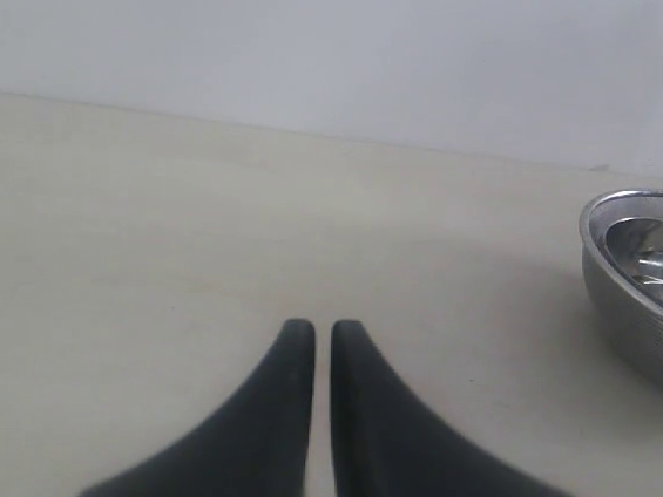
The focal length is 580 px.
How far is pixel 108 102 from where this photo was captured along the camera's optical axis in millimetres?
654

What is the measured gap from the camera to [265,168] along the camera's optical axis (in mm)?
589

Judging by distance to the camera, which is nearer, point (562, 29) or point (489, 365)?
point (489, 365)

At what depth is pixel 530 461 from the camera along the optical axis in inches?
13.10

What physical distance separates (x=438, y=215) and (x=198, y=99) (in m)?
0.30

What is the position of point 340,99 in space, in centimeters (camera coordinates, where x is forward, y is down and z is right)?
(64.8, -16.9, 1.1)

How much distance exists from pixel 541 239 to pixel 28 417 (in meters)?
0.44

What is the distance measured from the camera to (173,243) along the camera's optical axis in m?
0.46

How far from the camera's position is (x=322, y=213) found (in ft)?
1.74

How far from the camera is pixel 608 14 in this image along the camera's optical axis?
0.59 metres

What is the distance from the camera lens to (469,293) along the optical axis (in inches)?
18.03

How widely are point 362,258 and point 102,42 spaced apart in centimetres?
37.8

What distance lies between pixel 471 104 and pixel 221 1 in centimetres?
29.4

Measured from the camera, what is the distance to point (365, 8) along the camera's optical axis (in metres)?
0.59

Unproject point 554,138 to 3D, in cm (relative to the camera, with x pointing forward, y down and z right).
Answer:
(67.9, -12.9, 26.2)

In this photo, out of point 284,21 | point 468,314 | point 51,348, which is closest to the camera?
point 51,348

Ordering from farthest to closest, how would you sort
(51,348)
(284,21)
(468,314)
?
(284,21) → (468,314) → (51,348)

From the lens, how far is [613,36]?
0.61 m

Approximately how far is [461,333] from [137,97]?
1.488 feet

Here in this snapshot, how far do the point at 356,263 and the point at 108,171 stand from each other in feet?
0.82

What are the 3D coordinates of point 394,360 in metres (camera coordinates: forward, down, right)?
(0.385, 0.074, 0.042)

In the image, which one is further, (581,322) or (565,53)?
(565,53)
